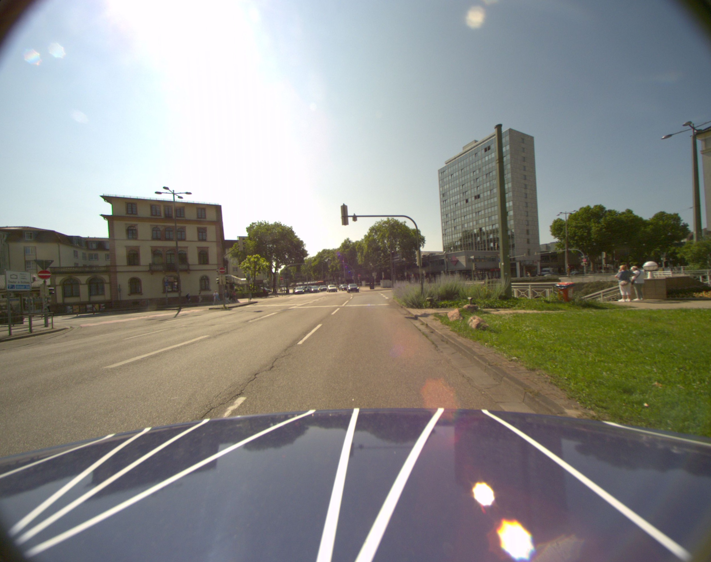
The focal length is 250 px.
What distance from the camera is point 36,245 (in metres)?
50.9

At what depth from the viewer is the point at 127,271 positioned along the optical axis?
35862mm

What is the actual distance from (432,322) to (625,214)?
9816 cm

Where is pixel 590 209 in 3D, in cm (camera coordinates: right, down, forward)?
(7112, -2251, 7588)

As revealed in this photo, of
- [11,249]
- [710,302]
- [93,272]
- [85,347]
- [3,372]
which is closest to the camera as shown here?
[3,372]

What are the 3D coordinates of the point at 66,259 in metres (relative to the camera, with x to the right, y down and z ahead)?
(-62.38, -5.30, 53.70)

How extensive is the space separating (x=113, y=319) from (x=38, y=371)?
62.3 ft

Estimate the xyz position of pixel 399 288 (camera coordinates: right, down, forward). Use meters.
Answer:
(2.75, 0.30, 16.05)

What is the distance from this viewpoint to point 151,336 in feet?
32.7

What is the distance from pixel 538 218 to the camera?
3058 inches

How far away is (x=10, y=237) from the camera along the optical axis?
49.4 meters

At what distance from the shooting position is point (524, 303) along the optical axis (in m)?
10.4

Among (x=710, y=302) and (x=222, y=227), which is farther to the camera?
(x=222, y=227)

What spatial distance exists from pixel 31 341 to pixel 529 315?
842 inches

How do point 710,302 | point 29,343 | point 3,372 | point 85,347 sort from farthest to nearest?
1. point 29,343
2. point 710,302
3. point 85,347
4. point 3,372

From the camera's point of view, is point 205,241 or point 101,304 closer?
point 101,304

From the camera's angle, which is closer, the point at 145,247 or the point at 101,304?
the point at 101,304

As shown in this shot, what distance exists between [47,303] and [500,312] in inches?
2222

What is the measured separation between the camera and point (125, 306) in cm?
3572

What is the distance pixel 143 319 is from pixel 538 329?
79.7ft

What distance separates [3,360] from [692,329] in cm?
1744

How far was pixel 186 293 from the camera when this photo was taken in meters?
38.9

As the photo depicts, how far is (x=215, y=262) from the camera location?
4095 cm
